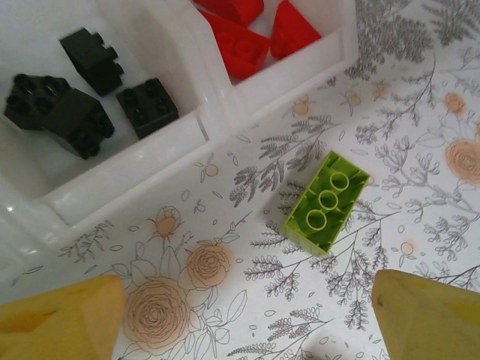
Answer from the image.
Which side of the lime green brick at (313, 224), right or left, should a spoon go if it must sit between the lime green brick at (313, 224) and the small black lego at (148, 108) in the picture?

left

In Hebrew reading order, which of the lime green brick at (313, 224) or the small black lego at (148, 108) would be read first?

the lime green brick

